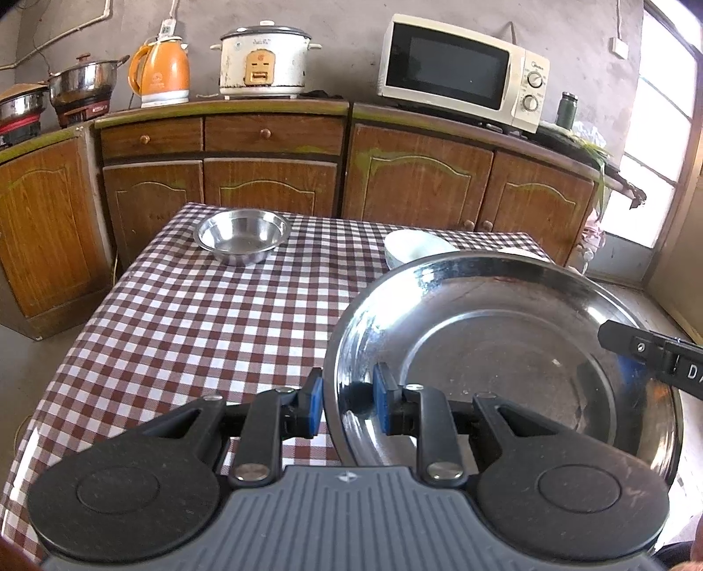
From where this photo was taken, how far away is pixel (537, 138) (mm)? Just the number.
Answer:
847
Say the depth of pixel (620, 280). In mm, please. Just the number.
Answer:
1660
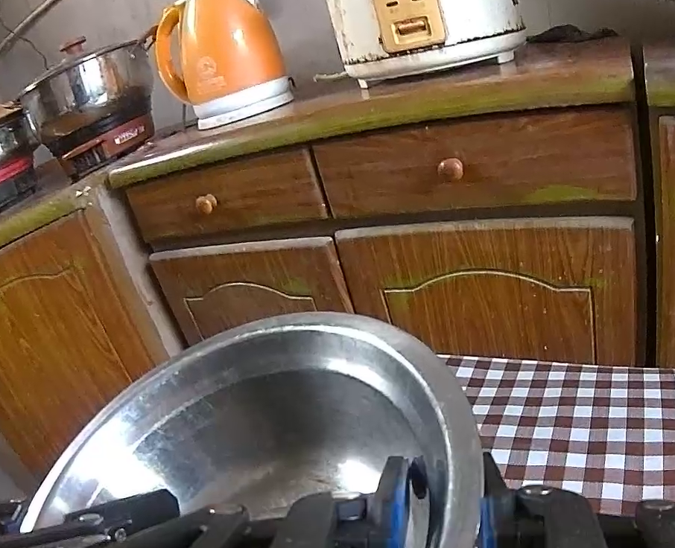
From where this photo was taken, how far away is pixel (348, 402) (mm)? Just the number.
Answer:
177
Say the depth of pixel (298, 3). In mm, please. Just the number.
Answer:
1081
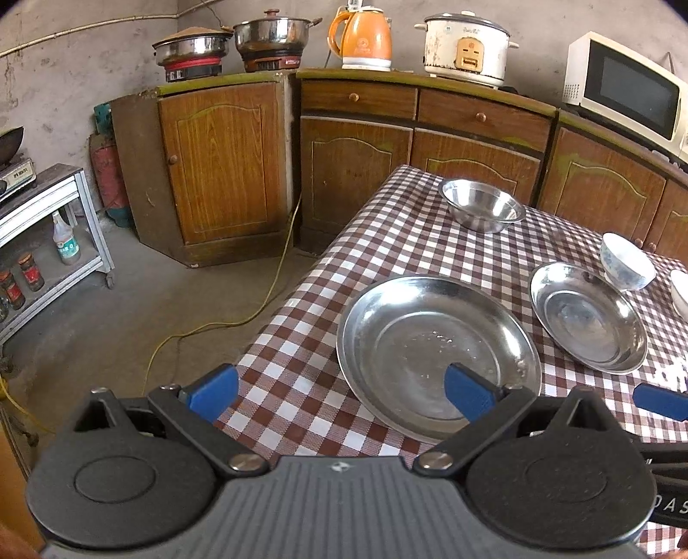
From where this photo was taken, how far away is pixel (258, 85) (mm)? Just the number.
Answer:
792
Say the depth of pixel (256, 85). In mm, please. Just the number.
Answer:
791
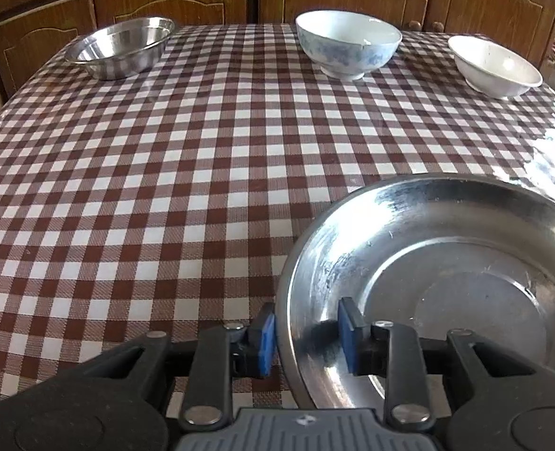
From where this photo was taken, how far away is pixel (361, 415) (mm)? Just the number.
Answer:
59
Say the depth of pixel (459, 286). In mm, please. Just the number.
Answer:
176
